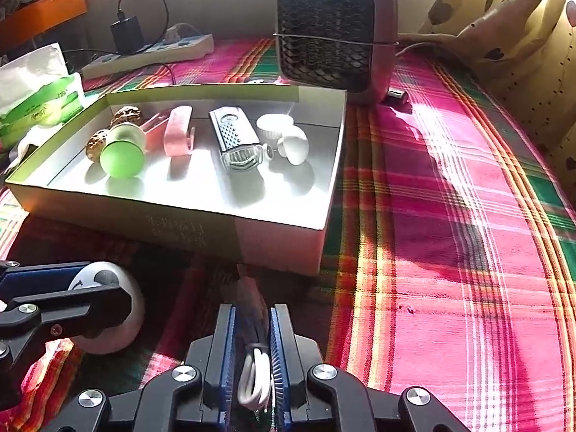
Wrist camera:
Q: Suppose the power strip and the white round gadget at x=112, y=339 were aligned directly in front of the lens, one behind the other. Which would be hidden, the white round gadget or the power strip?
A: the power strip
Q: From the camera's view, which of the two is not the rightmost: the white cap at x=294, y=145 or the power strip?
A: the power strip
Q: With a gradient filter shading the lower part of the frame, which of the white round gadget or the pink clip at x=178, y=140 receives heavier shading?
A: the white round gadget
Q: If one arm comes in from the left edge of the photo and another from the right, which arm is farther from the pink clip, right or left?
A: right
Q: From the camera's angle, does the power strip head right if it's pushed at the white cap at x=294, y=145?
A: yes
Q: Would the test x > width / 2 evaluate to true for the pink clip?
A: no
